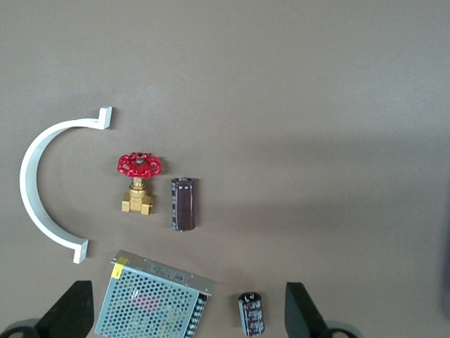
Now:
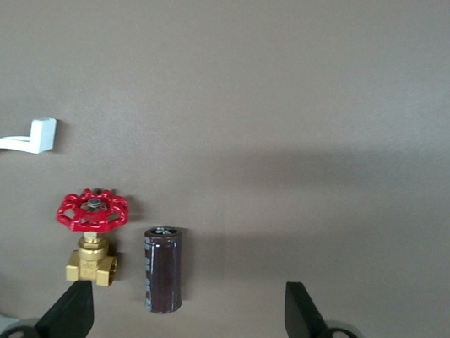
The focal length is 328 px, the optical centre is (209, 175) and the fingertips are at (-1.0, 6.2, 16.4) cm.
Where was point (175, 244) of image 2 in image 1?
[190, 187]
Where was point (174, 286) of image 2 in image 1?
[191, 213]
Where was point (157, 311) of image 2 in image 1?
[179, 230]
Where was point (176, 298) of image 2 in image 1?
[192, 222]
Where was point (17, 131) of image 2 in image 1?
[86, 115]
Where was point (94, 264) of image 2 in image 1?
[139, 200]
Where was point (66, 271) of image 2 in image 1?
[121, 205]
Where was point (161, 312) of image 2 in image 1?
[182, 230]
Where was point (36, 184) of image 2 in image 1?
[99, 150]
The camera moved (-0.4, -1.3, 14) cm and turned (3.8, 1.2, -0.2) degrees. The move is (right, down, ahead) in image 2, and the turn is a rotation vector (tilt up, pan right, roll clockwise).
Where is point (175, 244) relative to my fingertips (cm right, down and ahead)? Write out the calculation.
Same point in image 1: (190, 187)
Lens distortion: small
With the camera's turn undone = (190, 187) rotated by (-3.8, -1.2, 0.2) degrees = (183, 209)
Shift in y = 209 − 244 = -35 px
Pixels from centre = 209 − 175 = 34 px
Depth = (focal length × move down − pixels from centre × move ahead) / shift = (328 × (-1.3) − 34 × 14) / (-35) = (-426.4 − 476) / (-35) = -902.4 / (-35) = 25.8 cm
Right of the camera = (x − centre x) × depth / focal length = (175 − 209) × 25.8 / 328 = -2.7 cm
Down from the camera = (y − centre y) × depth / focal length = (244 − 175) × 25.8 / 328 = 5.4 cm
Offset = (right, down, depth) − fingertips = (-2.7, 5.4, 25.8) − (-1.0, 6.2, 16.4) = (-1.7, -0.8, 9.4) cm
Between the fingers? no
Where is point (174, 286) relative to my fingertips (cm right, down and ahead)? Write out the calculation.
Same point in image 1: (191, 213)
Lens distortion: small
With the camera's turn undone = (191, 213) rotated by (-3.8, -1.2, 0.2) degrees = (184, 235)
Shift in y = 235 − 286 = -51 px
Pixels from centre = 235 − 175 = 60 px
Depth = (focal length × move down − pixels from centre × move ahead) / shift = (328 × (-1.3) − 60 × 14) / (-51) = (-426.4 − 840) / (-51) = -1266.4 / (-51) = 24.8 cm
Right of the camera = (x − centre x) × depth / focal length = (174 − 209) × 24.8 / 328 = -2.6 cm
Down from the camera = (y − centre y) × depth / focal length = (286 − 175) × 24.8 / 328 = 8.4 cm
Offset = (right, down, depth) − fingertips = (-2.6, 8.4, 24.8) − (-1.0, 6.2, 16.4) = (-1.6, 2.2, 8.4) cm
Between the fingers? no
